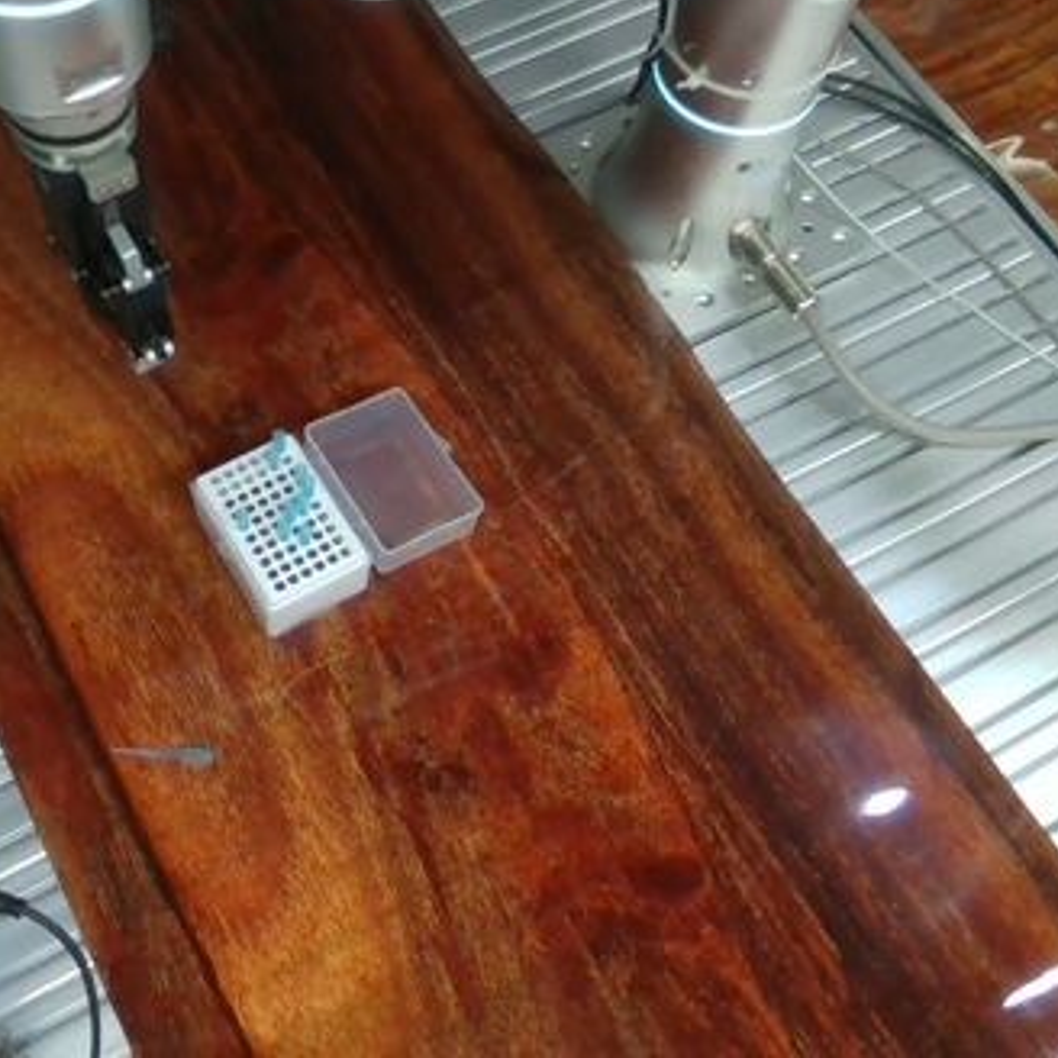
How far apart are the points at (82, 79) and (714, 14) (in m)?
0.484
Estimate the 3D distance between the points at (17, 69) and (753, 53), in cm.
53.4
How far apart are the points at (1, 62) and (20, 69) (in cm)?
1.0
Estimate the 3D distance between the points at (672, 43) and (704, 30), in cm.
4.3
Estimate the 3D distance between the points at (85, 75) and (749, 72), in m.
0.512
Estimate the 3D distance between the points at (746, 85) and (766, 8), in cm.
7.0
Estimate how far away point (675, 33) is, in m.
1.052
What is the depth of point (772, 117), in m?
1.069
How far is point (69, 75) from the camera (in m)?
0.720
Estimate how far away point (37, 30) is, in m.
0.691
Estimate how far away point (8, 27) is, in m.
0.699
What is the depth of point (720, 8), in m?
0.998
